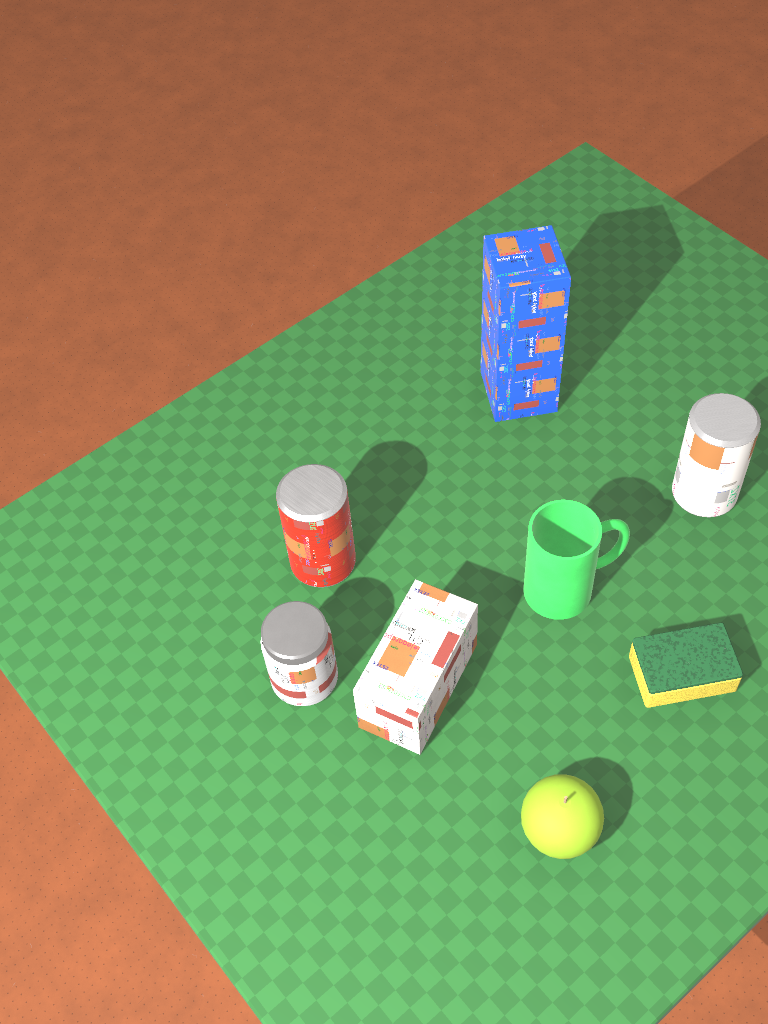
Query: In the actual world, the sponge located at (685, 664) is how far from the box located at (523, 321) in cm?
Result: 36.3
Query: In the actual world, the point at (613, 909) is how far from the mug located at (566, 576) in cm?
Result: 28.8
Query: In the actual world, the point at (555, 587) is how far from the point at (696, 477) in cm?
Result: 18.7
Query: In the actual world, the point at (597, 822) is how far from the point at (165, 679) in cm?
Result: 42.3
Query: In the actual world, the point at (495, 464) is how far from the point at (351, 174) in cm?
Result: 189.7
